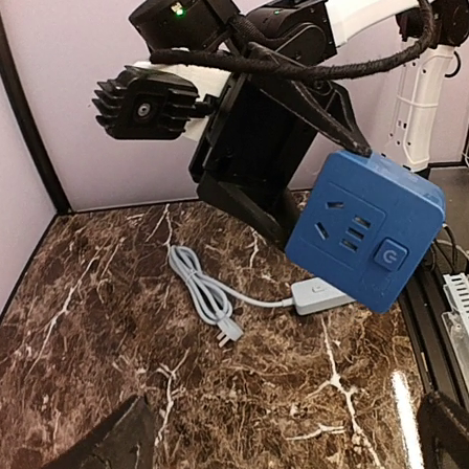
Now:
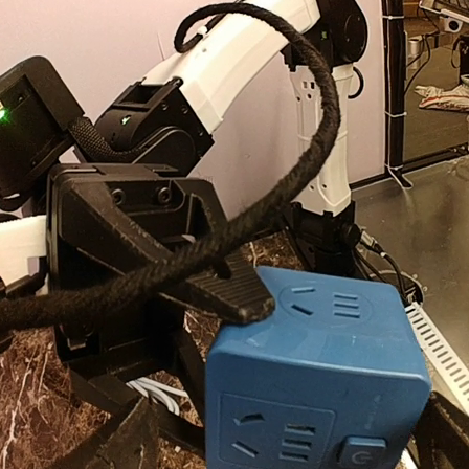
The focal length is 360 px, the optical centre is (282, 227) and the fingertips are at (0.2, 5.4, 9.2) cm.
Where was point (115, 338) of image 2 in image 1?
[240, 171]
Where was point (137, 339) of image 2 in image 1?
[255, 178]
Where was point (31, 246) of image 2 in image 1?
[213, 86]
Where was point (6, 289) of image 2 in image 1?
[196, 98]
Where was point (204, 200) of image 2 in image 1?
[342, 97]
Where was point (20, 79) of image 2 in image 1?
out of view
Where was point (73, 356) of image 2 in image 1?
[205, 169]
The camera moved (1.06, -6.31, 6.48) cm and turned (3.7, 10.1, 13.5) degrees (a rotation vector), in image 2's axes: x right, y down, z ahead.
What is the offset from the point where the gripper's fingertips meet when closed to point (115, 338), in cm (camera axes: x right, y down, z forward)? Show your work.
Match in image 1: (240, 171)
Lens distortion: too large to triangulate
Depth ≈ 15.3 cm
Right of the camera ≈ -7.9 cm
Down from the camera ≈ 5.3 cm
Offset = (right, down, depth) − fingertips = (-7.9, 5.3, 15.3) − (0.2, 5.4, 9.2) = (-8.1, -0.1, 6.1) cm
Is that point where the fingertips would close? no
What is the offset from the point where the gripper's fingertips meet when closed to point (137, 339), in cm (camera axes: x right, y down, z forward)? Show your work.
Match in image 1: (255, 178)
Lens distortion: too large to triangulate
Depth ≈ 16.3 cm
Right of the camera ≈ -7.2 cm
Down from the camera ≈ 5.6 cm
Offset = (right, down, depth) − fingertips = (-7.2, 5.6, 16.3) − (0.2, 5.4, 9.2) = (-7.4, 0.2, 7.1) cm
Is that point where the fingertips would close? no
